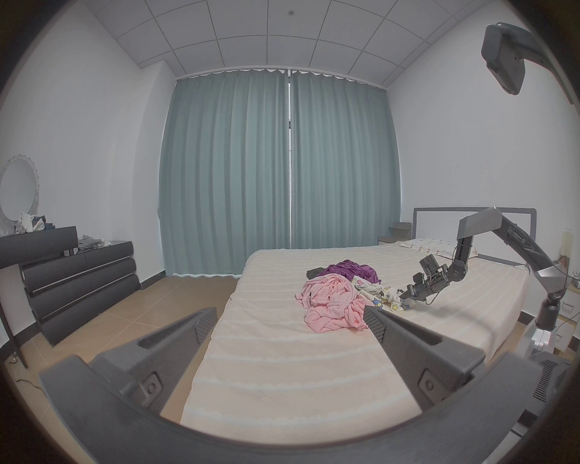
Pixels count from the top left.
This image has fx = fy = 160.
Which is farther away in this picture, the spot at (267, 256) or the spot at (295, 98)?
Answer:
the spot at (295, 98)
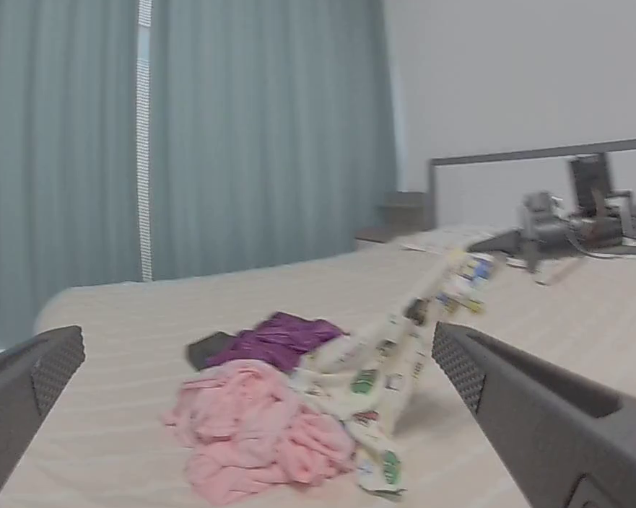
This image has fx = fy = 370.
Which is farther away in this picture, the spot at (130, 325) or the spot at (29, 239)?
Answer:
the spot at (29, 239)
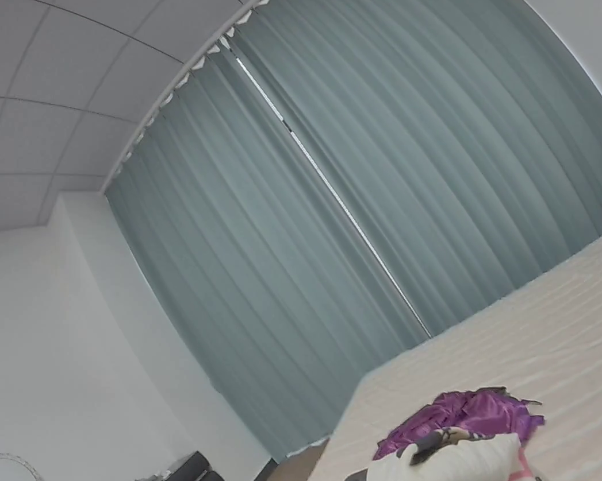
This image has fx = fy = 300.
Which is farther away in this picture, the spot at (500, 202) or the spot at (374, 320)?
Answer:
the spot at (374, 320)
